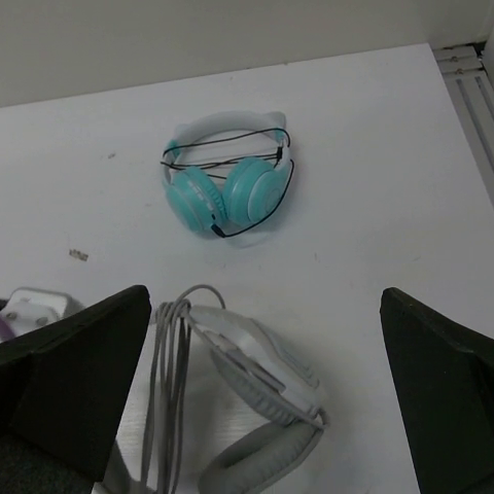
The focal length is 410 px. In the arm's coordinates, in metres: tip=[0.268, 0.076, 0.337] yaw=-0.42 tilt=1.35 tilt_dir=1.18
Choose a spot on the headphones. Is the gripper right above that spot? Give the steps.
Headphones: at (254, 189)
Spot straight below the gripper: (316, 398)
Gap right in the image ≈ -0.060 m
Gap up in the image ≈ 0.225 m
Image right, in the arm's axes = (cos(yaw), sin(yaw)) = (cos(-0.42), sin(-0.42)) = (0.913, -0.408)
Image up, in the arm's axes = (-sin(yaw), cos(yaw)) = (0.408, 0.913)
Move = gap right × image right + gap up × image up = -0.060 × (0.913, -0.408) + 0.225 × (0.408, 0.913) = (0.037, 0.230) m
New position = tip + move = (0.268, 0.076) + (0.037, 0.230) = (0.305, 0.306) m
Length of the move = √(0.037² + 0.230²) = 0.233 m
Lined up (within 0.02 m)? 0.233 ≥ 0.02, so no
